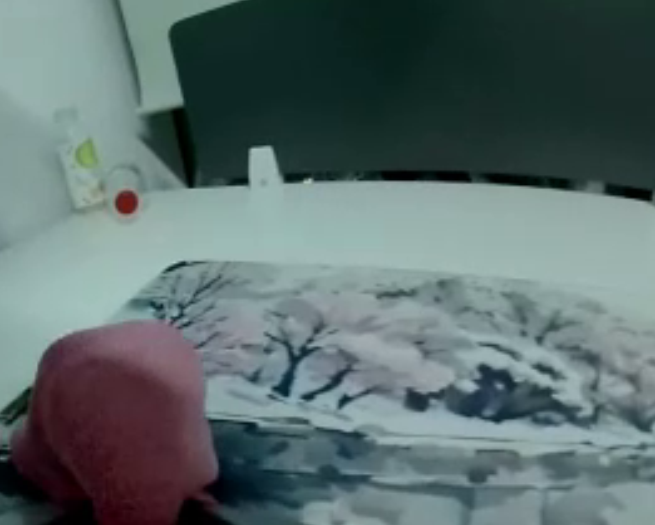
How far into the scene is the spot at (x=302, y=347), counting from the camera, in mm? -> 218 mm
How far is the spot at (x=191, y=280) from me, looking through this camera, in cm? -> 29.9 cm
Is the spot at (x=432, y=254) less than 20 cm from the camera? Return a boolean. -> false
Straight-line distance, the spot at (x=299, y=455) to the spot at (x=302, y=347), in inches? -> 2.9 in
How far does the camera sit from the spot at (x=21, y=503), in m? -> 0.103 m
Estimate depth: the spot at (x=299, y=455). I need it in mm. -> 151 mm
